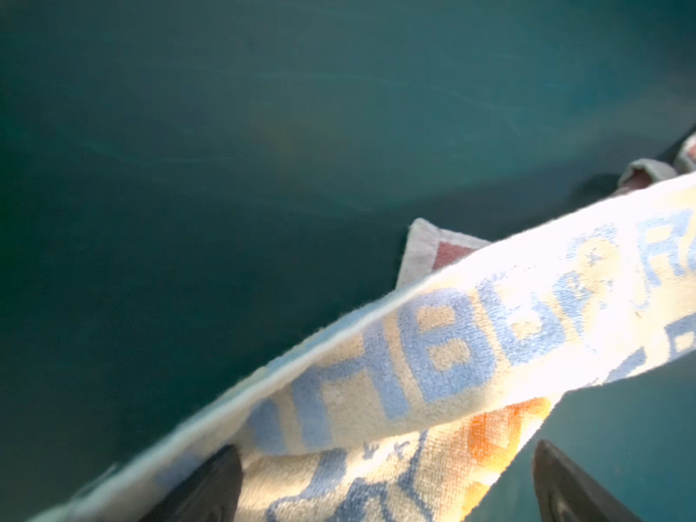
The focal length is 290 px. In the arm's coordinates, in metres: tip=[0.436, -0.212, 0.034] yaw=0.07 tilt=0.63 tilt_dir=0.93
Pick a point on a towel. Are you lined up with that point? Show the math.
Towel: pixel (379, 425)
Where the gripper would land, going straight down: (375, 431)
Error right in the picture ≈ 0.002 m
Error up in the picture ≈ 0.001 m
Picture right, in the arm's axes = (cos(yaw), sin(yaw)) = (cos(0.07), sin(0.07)) = (0.998, 0.070)
Picture up, in the arm's axes = (-sin(yaw), cos(yaw)) = (-0.070, 0.998)
Move = error right · picture right + error up · picture up = 0.002 · (0.998, 0.070) + 0.001 · (-0.070, 0.998) = (0.002, 0.001) m
New position = tip + move = (0.436, -0.212) + (0.002, 0.001) = (0.438, -0.211) m
Length of the move = √(0.002² + 0.001²) = 0.002 m
Lined up (within 0.02 m)? 0.002 < 0.02, so yes
